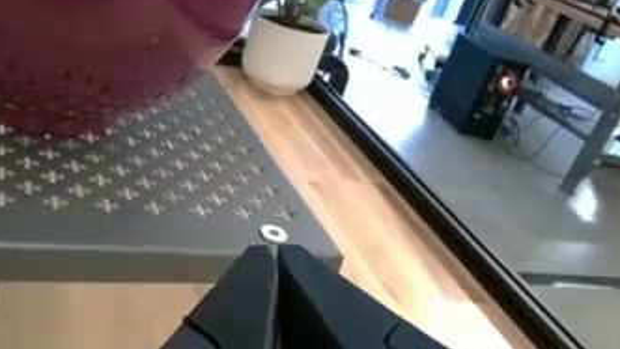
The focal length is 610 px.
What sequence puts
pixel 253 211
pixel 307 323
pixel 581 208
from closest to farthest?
pixel 307 323, pixel 253 211, pixel 581 208

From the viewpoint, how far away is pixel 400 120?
3.821 m

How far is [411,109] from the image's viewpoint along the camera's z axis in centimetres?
408.0

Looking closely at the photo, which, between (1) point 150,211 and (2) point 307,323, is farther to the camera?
(1) point 150,211

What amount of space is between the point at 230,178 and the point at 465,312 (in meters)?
0.288

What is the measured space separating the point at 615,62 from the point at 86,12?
381.6cm

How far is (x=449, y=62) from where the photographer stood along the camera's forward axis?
4.051 meters

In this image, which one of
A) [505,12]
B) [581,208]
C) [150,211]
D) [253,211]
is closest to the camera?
[150,211]

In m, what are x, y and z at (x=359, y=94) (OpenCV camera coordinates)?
(0.309, -0.530, 4.082)

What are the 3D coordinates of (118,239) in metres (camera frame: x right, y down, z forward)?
(-0.055, 0.019, 0.170)

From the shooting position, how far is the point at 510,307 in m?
0.475

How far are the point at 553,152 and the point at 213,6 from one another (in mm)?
3838

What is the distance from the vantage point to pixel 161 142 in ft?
0.771

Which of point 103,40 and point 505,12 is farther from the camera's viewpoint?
point 505,12

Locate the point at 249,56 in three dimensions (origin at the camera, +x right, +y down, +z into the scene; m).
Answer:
(-0.076, -0.144, 0.743)

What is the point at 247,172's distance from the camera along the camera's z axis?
23.5cm

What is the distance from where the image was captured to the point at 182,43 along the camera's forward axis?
0.179 meters

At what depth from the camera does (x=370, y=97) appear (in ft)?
13.279

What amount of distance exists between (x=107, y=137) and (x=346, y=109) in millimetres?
538

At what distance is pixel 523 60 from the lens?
3773mm

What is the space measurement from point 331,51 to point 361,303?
764mm

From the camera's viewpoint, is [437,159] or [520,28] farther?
[520,28]

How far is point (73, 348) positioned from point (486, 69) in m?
3.694
